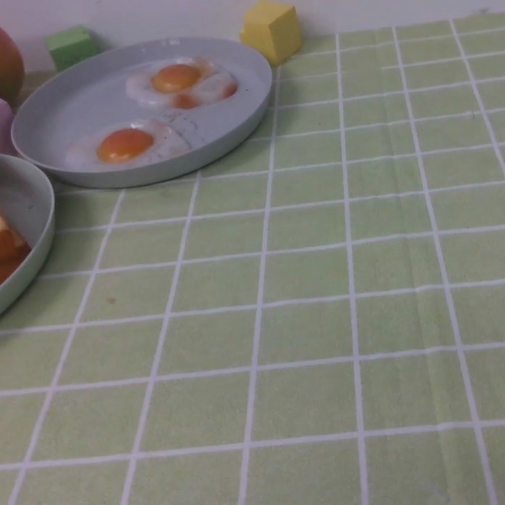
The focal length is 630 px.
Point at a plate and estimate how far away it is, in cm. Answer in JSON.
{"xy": [79, 104], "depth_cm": 49.1}
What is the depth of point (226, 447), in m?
0.27
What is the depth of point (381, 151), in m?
0.41
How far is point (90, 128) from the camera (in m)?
0.46
